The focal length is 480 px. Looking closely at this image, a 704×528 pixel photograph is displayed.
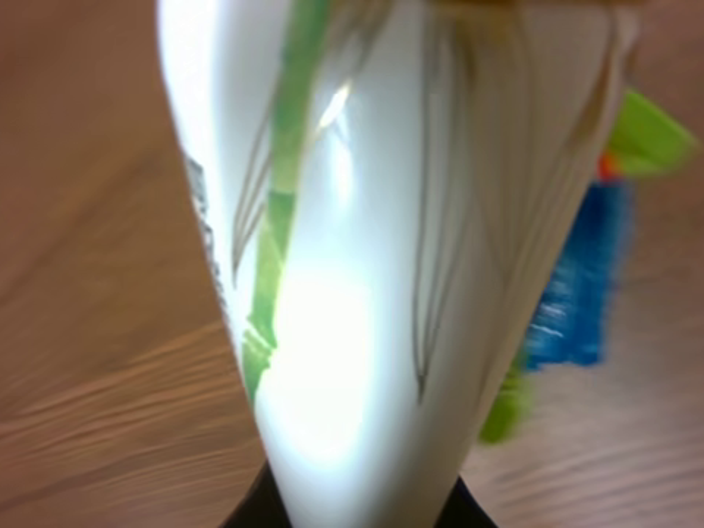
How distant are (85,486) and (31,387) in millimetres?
99

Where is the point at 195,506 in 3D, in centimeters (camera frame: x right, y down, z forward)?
(-12.6, 19.6, 38.4)

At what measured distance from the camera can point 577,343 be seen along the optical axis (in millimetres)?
248

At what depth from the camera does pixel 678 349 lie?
24.9 cm

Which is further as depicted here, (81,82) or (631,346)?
(81,82)

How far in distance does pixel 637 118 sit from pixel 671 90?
0.058 ft

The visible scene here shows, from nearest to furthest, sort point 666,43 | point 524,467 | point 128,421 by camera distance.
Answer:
point 666,43
point 524,467
point 128,421

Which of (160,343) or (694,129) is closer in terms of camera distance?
(694,129)

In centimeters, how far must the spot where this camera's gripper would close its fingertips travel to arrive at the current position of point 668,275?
21.9

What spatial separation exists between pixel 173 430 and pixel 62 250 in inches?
6.20

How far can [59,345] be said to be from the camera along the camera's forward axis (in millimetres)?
373

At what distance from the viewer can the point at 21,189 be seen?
33.9cm

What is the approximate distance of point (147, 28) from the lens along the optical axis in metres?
0.279

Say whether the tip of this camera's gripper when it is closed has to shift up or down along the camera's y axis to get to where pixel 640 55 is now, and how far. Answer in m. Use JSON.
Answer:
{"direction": "up", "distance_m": 0.131}

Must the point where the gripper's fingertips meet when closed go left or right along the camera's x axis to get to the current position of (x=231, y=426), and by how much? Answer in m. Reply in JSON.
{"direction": "left", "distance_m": 0.089}

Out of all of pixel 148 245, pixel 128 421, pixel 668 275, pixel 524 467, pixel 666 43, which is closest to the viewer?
pixel 666 43

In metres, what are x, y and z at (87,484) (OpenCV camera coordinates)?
(-0.230, 0.192, 0.414)

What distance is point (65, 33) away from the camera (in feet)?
0.966

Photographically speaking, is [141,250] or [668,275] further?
[141,250]

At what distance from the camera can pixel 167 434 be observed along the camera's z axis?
0.370 metres

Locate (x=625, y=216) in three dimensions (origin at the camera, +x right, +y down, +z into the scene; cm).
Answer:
(13.9, -2.4, 23.8)

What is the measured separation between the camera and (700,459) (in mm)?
263

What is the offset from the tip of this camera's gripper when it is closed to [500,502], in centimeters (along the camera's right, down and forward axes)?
(9.6, 12.0, 21.1)

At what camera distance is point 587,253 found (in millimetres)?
230

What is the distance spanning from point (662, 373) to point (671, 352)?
1.3 centimetres

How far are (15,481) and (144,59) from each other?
0.405 meters

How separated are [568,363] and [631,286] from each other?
5.3cm
